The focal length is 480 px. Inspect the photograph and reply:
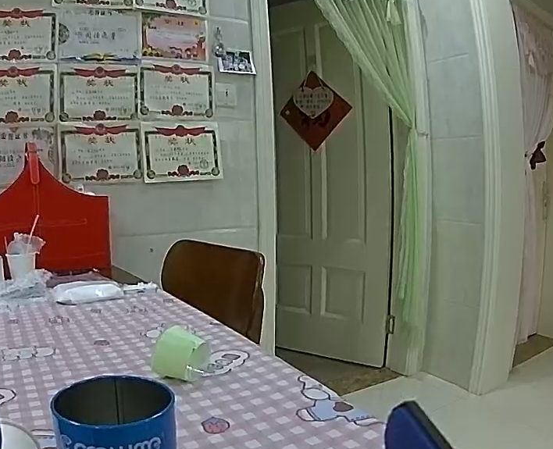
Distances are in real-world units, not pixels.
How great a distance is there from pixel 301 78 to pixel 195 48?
3.447ft

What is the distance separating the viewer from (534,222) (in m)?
2.35

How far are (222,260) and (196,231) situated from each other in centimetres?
59.6

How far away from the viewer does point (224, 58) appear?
1669 mm

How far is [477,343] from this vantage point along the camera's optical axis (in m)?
2.07

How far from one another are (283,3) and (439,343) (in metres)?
1.98

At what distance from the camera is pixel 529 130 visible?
218.1cm

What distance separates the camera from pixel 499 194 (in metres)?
1.98

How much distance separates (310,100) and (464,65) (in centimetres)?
85.4

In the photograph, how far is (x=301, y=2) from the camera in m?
2.50

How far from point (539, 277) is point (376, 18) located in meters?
1.89

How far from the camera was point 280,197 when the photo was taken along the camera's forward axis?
8.824ft

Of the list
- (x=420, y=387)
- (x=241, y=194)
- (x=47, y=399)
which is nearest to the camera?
(x=47, y=399)

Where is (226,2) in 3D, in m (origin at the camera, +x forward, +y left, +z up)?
(1.661, 0.157, 0.826)

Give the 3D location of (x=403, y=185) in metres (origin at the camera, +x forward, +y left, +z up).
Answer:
(2.291, -0.618, 0.194)

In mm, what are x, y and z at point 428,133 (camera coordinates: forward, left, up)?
(2246, -744, 446)

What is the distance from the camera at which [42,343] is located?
63.1 centimetres

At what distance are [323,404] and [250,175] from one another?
134.3cm

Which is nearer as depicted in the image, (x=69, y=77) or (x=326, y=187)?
(x=69, y=77)

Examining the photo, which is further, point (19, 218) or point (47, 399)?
point (19, 218)

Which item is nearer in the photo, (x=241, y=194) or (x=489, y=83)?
(x=241, y=194)

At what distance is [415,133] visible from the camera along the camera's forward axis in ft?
7.26

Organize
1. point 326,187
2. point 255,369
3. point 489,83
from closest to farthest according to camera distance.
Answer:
1. point 255,369
2. point 489,83
3. point 326,187
